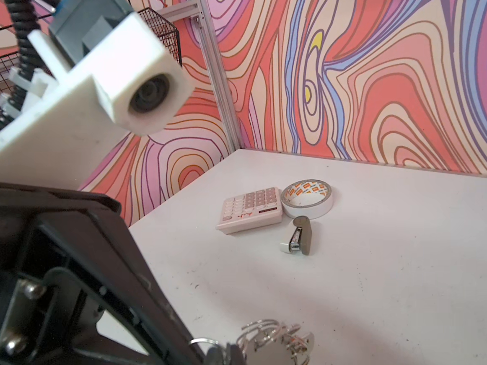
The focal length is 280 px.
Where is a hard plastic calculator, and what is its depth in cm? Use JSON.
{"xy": [249, 209], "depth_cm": 53.7}
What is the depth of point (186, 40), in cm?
74.2
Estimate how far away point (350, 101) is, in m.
0.588
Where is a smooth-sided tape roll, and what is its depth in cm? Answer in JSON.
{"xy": [306, 198], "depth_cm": 51.7}
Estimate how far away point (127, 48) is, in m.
0.096
